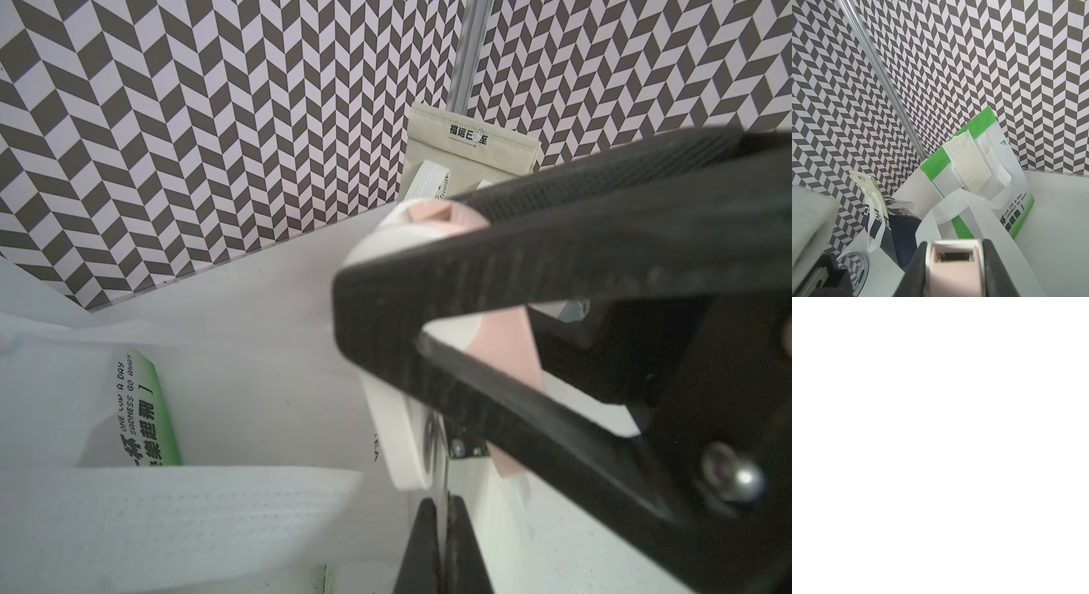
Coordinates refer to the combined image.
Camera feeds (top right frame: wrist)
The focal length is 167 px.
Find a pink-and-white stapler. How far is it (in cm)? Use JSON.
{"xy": [955, 269], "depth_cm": 6.3}
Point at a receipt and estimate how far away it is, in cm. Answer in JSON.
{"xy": [969, 163], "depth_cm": 34.0}
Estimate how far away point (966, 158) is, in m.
0.34
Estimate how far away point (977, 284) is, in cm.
6.2
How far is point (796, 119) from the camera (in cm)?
48.3
